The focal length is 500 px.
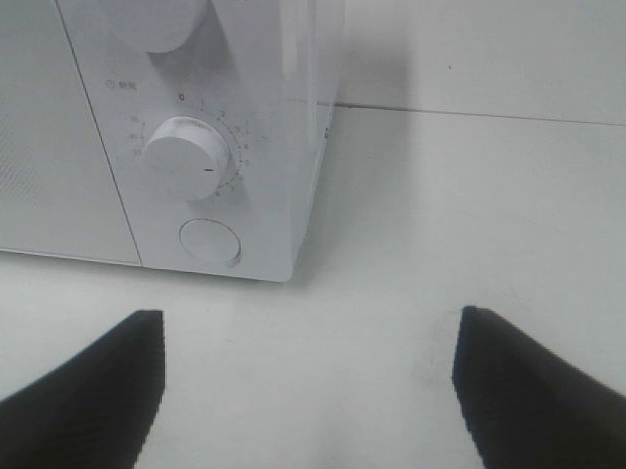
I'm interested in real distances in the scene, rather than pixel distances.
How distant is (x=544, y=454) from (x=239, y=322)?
0.770ft

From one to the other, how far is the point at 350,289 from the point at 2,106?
0.706ft

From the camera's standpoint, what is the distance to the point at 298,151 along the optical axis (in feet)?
0.891

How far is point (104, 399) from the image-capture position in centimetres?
8.9

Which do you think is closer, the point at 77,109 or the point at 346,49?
the point at 77,109

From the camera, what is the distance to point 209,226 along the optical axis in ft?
0.912

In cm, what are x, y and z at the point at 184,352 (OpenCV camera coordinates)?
(-7.3, 6.6, 28.8)

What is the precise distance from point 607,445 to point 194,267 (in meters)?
0.262

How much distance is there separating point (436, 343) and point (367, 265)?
7.0 centimetres

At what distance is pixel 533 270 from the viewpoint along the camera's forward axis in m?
0.338

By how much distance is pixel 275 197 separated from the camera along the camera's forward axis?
0.257 metres

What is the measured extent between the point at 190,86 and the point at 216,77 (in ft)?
0.044

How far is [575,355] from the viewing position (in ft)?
0.952

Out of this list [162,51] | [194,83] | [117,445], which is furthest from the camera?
[194,83]

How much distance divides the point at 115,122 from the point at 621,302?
0.312m

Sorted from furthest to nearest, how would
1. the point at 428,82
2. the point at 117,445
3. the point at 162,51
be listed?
the point at 428,82, the point at 162,51, the point at 117,445

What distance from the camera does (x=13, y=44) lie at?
0.219 meters

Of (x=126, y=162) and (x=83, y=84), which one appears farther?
(x=126, y=162)

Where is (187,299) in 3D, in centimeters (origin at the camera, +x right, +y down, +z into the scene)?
(-7.8, 4.0, 31.6)

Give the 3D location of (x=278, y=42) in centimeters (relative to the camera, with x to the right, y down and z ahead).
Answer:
(-1.4, -7.7, 20.1)

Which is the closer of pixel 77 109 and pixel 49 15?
pixel 49 15

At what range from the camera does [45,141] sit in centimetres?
25.5

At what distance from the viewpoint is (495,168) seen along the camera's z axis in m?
0.425
